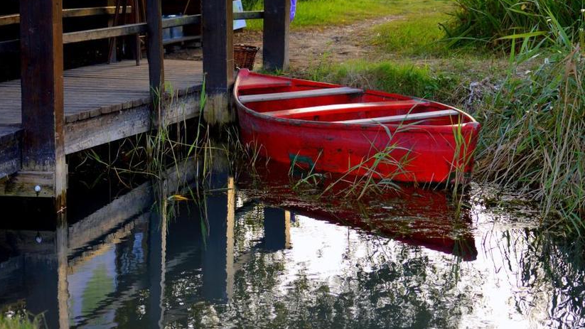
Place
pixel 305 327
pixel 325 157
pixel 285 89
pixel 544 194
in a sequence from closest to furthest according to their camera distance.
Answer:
1. pixel 305 327
2. pixel 544 194
3. pixel 325 157
4. pixel 285 89

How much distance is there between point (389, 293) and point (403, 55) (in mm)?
5996

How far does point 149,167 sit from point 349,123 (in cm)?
185

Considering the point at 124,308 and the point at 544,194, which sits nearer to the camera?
the point at 124,308

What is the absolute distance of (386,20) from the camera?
1563 cm

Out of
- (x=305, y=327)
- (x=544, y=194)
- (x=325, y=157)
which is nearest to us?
(x=305, y=327)

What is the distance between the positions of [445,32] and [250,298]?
23.5ft

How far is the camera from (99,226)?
7023 millimetres

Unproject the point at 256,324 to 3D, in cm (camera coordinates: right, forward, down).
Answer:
(-20, 501, 89)

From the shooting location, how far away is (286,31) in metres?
10.6

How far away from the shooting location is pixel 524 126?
728 cm

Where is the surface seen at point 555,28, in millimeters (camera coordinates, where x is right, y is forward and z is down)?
(2114, 7199, -1091)

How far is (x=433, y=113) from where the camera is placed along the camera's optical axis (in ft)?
26.2

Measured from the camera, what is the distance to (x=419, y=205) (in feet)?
23.9

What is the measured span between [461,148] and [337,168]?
120cm

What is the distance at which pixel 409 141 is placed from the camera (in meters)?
7.49

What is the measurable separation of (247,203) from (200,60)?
4550mm

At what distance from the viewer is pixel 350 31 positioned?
45.9 ft

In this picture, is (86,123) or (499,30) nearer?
(86,123)

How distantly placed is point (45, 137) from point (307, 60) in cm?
518

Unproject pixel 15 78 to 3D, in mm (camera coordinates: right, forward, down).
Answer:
(-3227, 10440, -1001)

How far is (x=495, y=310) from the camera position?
208 inches

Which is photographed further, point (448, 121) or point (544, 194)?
point (448, 121)
